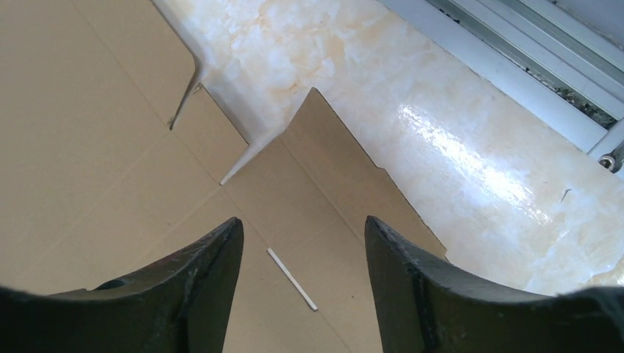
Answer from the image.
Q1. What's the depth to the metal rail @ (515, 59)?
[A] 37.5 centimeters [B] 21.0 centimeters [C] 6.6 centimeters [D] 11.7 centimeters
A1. B

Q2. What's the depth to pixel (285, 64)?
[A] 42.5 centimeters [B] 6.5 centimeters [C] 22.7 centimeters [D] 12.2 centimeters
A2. C

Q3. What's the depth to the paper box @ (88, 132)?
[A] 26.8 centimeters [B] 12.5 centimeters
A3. A

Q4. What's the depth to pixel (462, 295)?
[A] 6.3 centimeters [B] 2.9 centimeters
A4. A

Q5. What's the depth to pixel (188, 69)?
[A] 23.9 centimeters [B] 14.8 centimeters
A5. A

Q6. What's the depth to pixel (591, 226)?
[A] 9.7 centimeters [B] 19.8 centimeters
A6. B

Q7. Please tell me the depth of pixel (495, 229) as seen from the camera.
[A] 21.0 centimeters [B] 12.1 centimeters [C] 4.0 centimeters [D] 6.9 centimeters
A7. A

